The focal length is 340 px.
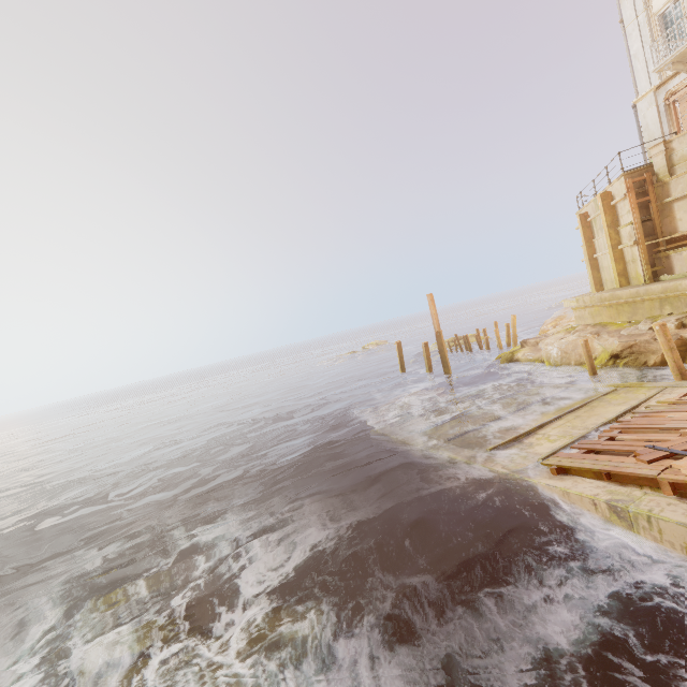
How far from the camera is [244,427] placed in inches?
971

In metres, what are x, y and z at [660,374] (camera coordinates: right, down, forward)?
(11.59, 1.12, 12.55)

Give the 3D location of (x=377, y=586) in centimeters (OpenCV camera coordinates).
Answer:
(66, 473, 668)

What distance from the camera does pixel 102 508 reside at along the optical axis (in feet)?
50.1

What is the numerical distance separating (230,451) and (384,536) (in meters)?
13.4

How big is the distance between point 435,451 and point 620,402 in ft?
18.5

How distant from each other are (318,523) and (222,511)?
4.23 metres

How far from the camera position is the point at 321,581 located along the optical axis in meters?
7.10

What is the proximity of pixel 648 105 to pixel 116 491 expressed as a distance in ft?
114

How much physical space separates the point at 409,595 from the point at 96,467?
84.0 ft

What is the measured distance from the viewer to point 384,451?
13.4m

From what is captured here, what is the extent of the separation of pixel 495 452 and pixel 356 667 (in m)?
5.86

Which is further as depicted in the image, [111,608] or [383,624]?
[111,608]

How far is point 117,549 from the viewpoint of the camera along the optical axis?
36.4ft

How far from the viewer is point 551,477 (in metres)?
7.05

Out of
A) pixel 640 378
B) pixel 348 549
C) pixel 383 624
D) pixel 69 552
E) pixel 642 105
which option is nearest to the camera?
pixel 383 624

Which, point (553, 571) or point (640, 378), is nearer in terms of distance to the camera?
point (553, 571)

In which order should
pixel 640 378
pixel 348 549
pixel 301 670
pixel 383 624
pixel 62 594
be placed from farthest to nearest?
1. pixel 640 378
2. pixel 62 594
3. pixel 348 549
4. pixel 383 624
5. pixel 301 670

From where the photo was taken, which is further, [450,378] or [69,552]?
[450,378]

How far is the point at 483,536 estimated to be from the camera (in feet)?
23.7

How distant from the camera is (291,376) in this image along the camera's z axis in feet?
176

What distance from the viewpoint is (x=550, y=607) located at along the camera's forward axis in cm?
523

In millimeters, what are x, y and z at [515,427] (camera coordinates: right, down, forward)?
(5262, 2574, 10492)
